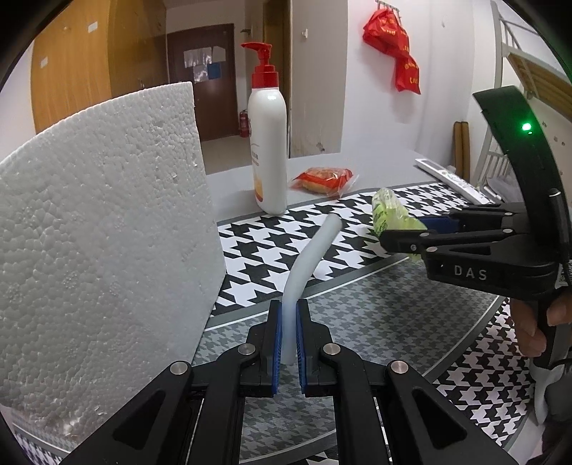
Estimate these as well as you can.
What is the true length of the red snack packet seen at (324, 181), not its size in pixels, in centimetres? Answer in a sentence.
It's about 8.0 centimetres long.
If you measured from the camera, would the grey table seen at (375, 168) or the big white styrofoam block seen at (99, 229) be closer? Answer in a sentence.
The big white styrofoam block sits closer.
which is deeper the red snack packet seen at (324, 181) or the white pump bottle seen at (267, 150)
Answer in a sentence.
The red snack packet lies farther out.
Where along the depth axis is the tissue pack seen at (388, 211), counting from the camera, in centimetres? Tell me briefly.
Estimated at 18.4 centimetres.
